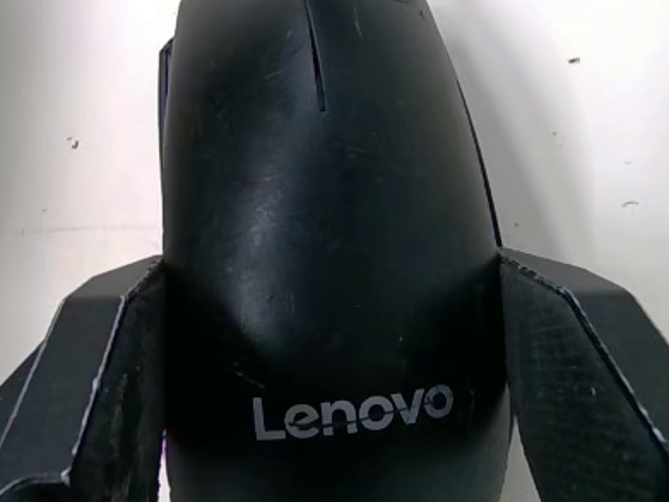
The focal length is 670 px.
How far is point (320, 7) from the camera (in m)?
0.100
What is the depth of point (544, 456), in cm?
7.8
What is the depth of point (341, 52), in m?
0.097
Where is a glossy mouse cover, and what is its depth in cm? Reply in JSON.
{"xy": [339, 406], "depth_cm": 8.1}
